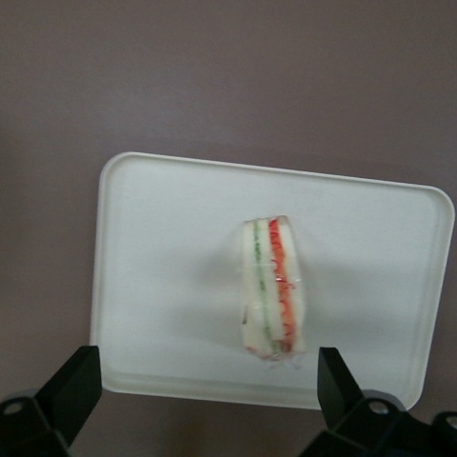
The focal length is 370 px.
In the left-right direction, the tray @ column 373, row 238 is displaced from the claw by 6.3in to the right.
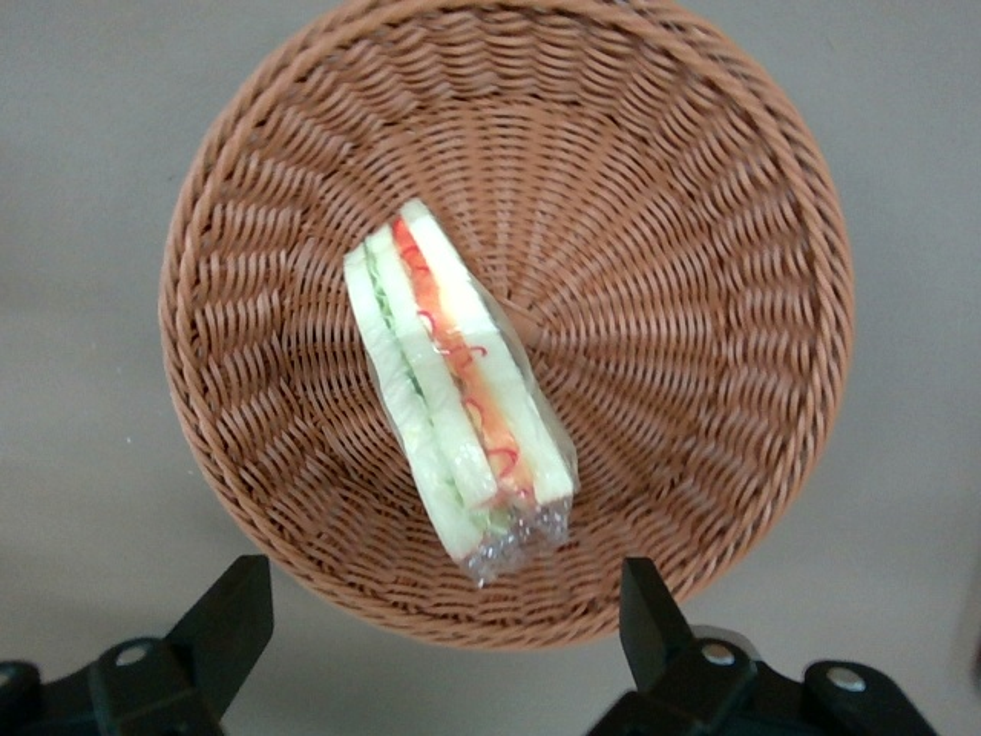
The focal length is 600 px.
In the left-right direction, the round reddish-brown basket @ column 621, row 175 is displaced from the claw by 2.8in to the right.
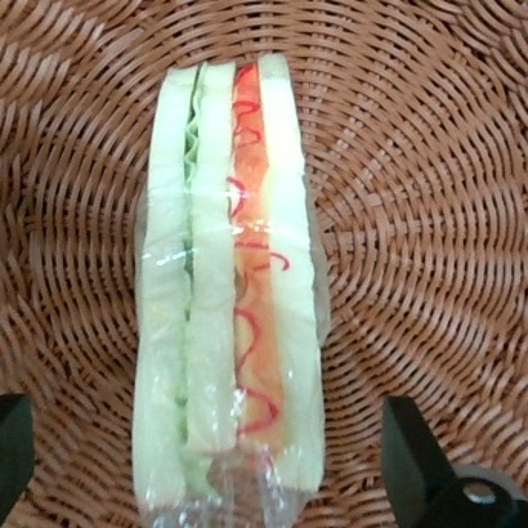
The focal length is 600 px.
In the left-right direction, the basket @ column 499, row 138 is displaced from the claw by 4.5in to the right.
